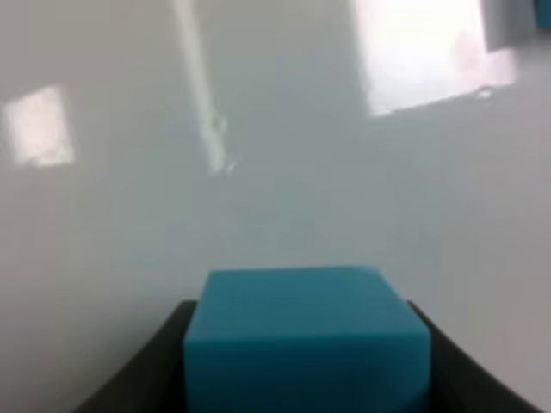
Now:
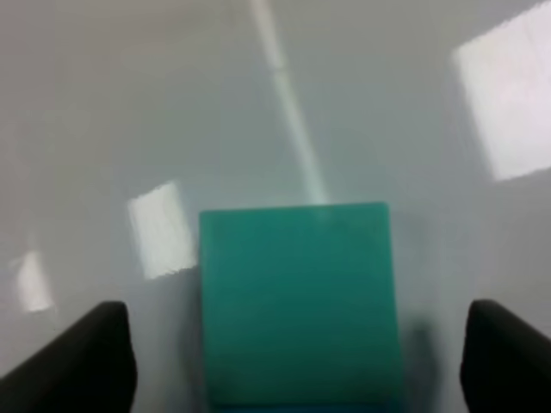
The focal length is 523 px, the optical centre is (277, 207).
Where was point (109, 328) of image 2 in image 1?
on the gripper
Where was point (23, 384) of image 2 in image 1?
on the gripper
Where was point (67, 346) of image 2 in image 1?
on the gripper
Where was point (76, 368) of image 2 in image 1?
on the gripper
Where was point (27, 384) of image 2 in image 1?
on the gripper
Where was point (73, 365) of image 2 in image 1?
on the gripper
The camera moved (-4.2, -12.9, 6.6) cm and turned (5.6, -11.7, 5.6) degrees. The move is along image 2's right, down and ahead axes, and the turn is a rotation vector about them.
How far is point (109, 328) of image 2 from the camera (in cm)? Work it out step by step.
Match in image 1: it moves with the camera, so can't triangulate
Estimated depth ≈ 10.7 cm
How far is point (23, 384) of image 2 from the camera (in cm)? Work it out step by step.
Match in image 1: it moves with the camera, so can't triangulate
Estimated depth ≈ 8.5 cm
